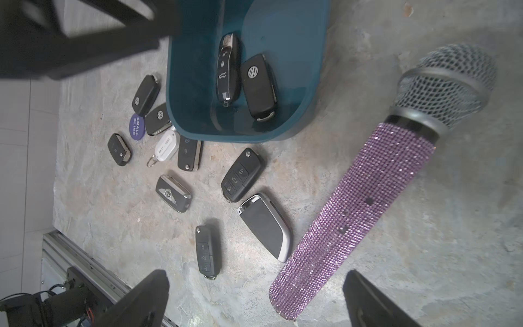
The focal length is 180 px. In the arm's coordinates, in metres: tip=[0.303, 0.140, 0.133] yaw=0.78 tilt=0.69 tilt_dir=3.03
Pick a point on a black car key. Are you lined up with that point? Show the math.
Black car key: pixel (242, 175)
Going straight down, the gripper lands at: (307, 226)
Error right in the image ~ -0.072 m
Error up in the image ~ 0.053 m
Image right, in the arm's axes = (cos(yaw), sin(yaw)) = (cos(0.78), sin(0.78)) = (0.711, 0.703)
Image up, in the arm's axes = (-sin(yaw), cos(yaw)) = (-0.703, 0.711)
Move = error right * image right + error up * image up = -0.072 * (0.711, 0.703) + 0.053 * (-0.703, 0.711) = (-0.088, -0.013) m
New position = tip + move = (0.303, 0.140) + (-0.088, -0.013) = (0.215, 0.127) m
Length of the move = sqrt((-0.088)**2 + (-0.013)**2) = 0.089 m
Lined up (within 0.02 m)? 0.089 >= 0.02, so no
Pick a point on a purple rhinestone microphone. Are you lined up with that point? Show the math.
Purple rhinestone microphone: pixel (444, 90)
Going straight down, the gripper lands at: (307, 226)
Error right in the image ~ 0.097 m
Error up in the image ~ 0.100 m
Image right, in the arm's axes = (cos(yaw), sin(yaw)) = (cos(0.78), sin(0.78)) = (0.711, 0.703)
Image up, in the arm's axes = (-sin(yaw), cos(yaw)) = (-0.703, 0.711)
Move = error right * image right + error up * image up = 0.097 * (0.711, 0.703) + 0.100 * (-0.703, 0.711) = (-0.001, 0.139) m
New position = tip + move = (0.303, 0.140) + (-0.001, 0.139) = (0.302, 0.279) m
Length of the move = sqrt((-0.001)**2 + 0.139**2) = 0.139 m
Lined up (within 0.02 m)? 0.139 >= 0.02, so no
